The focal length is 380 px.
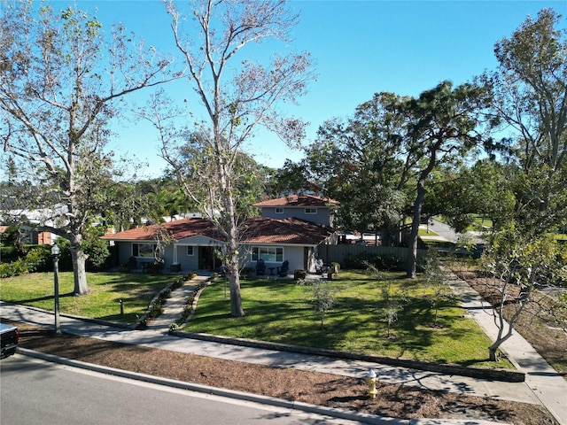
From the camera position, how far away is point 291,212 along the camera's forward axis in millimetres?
34969

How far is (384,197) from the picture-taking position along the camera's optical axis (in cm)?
2769

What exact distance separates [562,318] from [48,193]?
64.4 feet

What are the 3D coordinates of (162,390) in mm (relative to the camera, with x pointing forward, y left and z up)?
(10047, 3172, -4682)

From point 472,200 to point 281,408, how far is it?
890 inches

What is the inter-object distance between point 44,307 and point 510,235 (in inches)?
747

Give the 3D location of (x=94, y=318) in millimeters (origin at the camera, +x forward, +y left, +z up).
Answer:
(15898, 7850, -4394)

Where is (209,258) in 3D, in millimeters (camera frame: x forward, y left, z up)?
(27078, 5229, -3225)

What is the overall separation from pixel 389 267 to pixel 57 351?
21.7 m

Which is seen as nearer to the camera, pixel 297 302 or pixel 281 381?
pixel 281 381

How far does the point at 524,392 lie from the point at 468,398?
1.67 metres

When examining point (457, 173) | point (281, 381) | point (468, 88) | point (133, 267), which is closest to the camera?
point (281, 381)

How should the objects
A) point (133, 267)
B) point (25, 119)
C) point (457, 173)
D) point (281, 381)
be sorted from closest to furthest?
1. point (281, 381)
2. point (25, 119)
3. point (133, 267)
4. point (457, 173)

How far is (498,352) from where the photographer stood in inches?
476

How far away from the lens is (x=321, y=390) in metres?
9.79

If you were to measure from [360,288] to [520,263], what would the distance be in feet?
40.0

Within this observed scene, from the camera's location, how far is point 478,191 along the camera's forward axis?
25.0 metres

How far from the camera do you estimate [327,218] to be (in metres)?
34.2

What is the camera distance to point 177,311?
55.9 feet

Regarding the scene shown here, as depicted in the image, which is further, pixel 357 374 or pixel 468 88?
pixel 468 88

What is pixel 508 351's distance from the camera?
1260cm

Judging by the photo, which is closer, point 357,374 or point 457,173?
point 357,374

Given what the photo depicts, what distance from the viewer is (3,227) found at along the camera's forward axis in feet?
123
